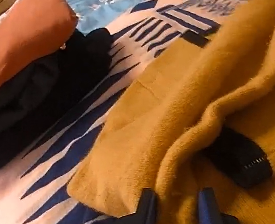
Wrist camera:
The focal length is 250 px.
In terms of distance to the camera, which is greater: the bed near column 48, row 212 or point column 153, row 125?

The bed near column 48, row 212.

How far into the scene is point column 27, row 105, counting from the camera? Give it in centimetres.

28.7cm.

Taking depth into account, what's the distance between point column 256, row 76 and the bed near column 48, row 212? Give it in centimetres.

21.3cm.

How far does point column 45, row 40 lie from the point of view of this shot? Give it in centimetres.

25.7cm.

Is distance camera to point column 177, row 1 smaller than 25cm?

Nope.

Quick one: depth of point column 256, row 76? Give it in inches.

5.7in.

